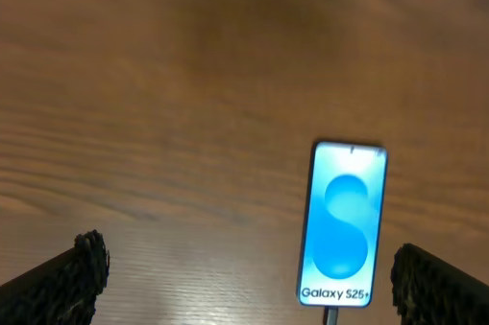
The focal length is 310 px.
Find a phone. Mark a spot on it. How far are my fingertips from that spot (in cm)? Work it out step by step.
Where the fingertips would meet: at (247, 263), depth ≈ 9.5 cm
Phone: at (347, 165), depth ≈ 29.9 cm
Ahead = object depth − fingertip depth = 29.9 − 9.5 = 20.4 cm
Right of the fingertips ≈ 9.4 cm
Down from the fingertips ≈ -2.2 cm
Straight-line distance = √(ahead² + right² + down²) = √(20.4² + 9.4² + (-2.2)²) = 22.6 cm
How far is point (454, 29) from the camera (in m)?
0.32
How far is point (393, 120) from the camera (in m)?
0.31
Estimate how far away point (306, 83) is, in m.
0.30
